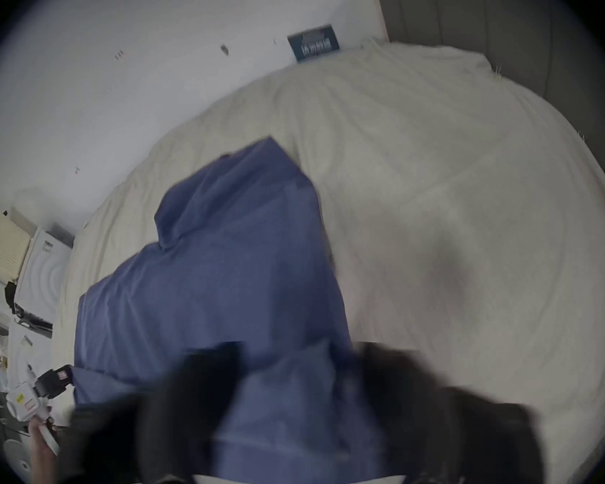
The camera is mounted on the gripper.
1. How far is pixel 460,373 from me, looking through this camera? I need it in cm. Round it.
9 centimeters
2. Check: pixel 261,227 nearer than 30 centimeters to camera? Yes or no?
yes
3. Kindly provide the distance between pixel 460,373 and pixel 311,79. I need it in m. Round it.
0.56 meters
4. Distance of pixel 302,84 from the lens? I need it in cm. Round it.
38 centimeters
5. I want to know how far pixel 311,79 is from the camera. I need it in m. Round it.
0.39 meters
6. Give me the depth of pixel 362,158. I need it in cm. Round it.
20 centimeters
